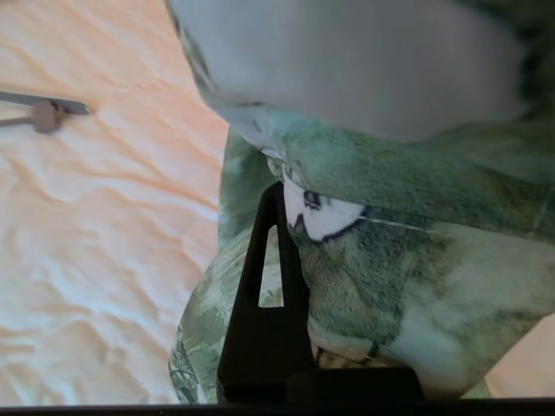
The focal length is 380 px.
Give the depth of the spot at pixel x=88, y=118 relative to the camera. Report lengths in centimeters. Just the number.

53

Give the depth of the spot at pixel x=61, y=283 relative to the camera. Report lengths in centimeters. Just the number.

40

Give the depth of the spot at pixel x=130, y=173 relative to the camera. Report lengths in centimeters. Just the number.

49

